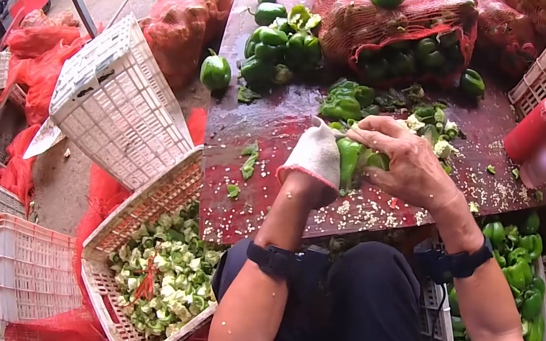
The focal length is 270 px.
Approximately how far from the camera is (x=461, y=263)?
0.843ft

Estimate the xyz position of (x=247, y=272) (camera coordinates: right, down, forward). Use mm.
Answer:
(-36, 126, 317)

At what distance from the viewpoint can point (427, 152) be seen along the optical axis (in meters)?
0.29

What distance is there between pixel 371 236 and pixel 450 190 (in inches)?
21.79

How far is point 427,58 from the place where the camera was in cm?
56.1

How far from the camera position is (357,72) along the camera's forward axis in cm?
58.3

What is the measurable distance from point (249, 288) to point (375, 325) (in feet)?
0.64

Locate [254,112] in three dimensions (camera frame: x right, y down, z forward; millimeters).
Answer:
(-45, -133, 605)

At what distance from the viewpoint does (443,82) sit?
0.57 meters

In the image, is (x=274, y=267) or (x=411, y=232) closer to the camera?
(x=274, y=267)

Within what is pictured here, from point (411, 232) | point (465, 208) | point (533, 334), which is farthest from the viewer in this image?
point (411, 232)

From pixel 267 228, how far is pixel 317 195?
82 millimetres

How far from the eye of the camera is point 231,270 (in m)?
0.39

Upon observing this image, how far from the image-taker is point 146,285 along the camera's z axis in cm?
60.5

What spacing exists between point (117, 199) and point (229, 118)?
21.47 inches

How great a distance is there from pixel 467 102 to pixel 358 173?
1.550 feet

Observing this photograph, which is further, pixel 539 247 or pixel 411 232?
pixel 411 232

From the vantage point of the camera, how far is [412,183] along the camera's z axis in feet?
0.94

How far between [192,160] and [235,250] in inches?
13.92

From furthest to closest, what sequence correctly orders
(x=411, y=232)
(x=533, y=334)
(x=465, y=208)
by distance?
(x=411, y=232) > (x=533, y=334) > (x=465, y=208)

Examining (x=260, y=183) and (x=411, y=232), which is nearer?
(x=260, y=183)

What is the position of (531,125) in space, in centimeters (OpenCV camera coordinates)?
(55.4, -12.4, 37.7)

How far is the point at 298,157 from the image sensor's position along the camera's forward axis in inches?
13.85
